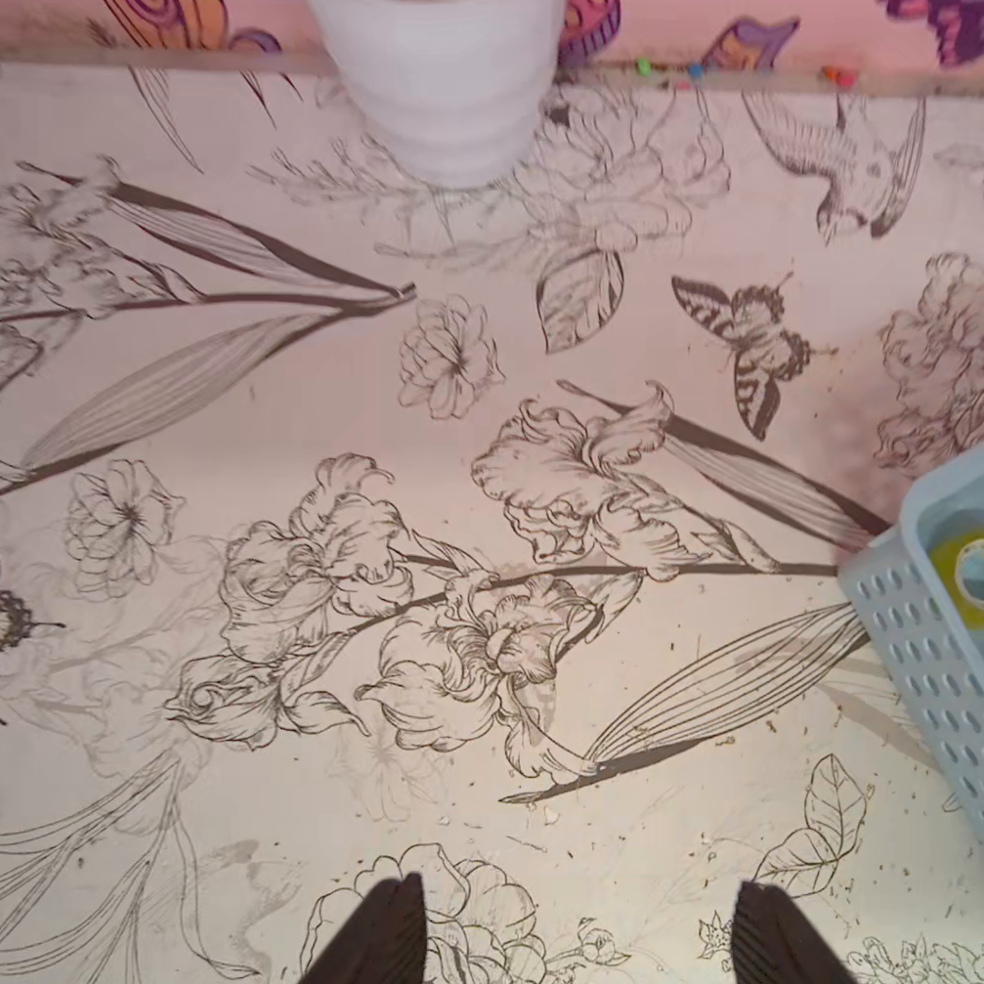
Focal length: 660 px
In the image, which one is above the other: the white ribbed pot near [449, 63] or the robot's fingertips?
the white ribbed pot near [449, 63]

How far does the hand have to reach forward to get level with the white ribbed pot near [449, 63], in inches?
10.8 in

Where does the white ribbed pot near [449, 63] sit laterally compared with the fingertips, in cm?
left by 5.7 cm

